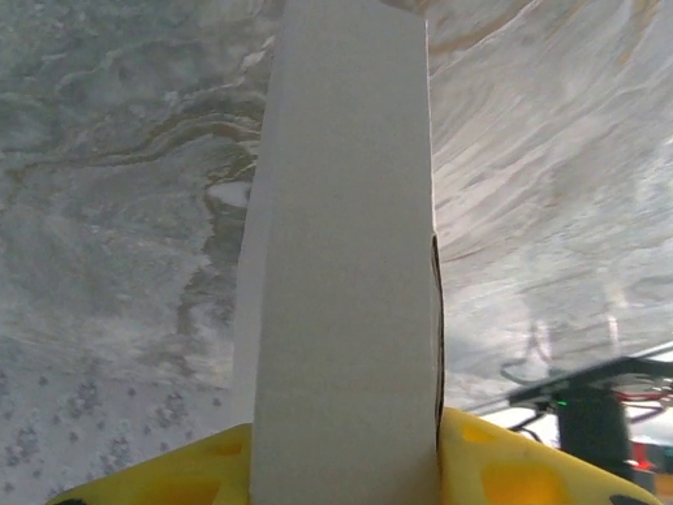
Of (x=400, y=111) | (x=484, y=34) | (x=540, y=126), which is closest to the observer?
(x=400, y=111)

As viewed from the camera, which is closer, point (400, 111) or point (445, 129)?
point (400, 111)

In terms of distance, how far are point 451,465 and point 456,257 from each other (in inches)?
7.22

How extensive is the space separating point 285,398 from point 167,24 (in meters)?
0.11

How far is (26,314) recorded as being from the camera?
409 millimetres

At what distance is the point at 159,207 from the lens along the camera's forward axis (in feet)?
0.74

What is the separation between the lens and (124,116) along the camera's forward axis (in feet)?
0.56

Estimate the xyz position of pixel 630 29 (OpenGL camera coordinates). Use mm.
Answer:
(72, 55, -122)

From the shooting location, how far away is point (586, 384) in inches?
17.39

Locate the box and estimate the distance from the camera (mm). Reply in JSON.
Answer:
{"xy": [339, 262], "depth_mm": 78}

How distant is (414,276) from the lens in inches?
3.18

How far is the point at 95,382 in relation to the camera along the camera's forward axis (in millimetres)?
694

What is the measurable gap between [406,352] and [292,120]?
0.04 meters

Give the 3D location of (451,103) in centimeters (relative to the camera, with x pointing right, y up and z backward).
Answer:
(3.4, 4.5, -15.1)

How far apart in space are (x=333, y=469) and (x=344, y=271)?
0.092 feet

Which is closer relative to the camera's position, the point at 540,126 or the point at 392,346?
the point at 392,346

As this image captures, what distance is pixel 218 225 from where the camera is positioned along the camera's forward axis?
0.24m

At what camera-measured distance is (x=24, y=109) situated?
17.0cm
